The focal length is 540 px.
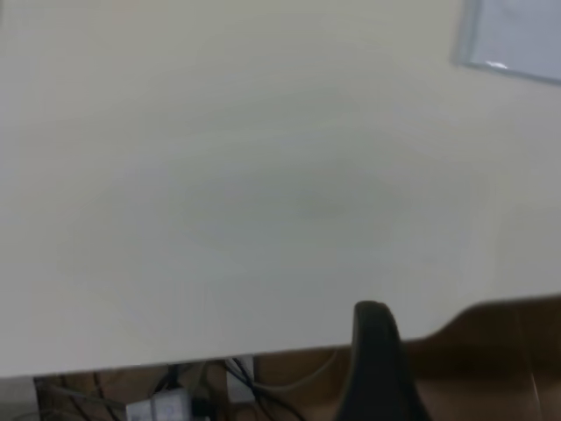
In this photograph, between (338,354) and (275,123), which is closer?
(275,123)

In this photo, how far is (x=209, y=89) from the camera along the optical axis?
1.748 feet

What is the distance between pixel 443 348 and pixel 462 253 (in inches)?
33.46

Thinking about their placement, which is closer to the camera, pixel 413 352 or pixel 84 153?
pixel 84 153

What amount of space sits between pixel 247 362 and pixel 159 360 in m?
0.846

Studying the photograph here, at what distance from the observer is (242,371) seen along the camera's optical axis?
4.093ft

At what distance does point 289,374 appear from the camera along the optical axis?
123.8 centimetres

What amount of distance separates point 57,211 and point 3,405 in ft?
3.180

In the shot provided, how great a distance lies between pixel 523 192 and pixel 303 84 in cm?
22.5

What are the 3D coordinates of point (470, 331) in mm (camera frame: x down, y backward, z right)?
(265, -1247, 423)

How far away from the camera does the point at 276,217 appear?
1.587ft

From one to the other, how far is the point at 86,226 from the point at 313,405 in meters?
0.865

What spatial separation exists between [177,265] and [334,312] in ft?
0.473

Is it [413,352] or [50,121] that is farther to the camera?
[413,352]

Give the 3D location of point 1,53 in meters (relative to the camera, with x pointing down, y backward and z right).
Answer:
(-0.172, -0.567, -0.298)

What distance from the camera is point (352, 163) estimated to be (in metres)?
0.495

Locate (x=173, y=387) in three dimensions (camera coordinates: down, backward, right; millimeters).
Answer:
(390, -1236, -259)

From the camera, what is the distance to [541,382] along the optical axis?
1.203 metres

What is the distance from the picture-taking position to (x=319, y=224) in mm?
478

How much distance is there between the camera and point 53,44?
1.853ft

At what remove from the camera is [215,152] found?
51.0cm
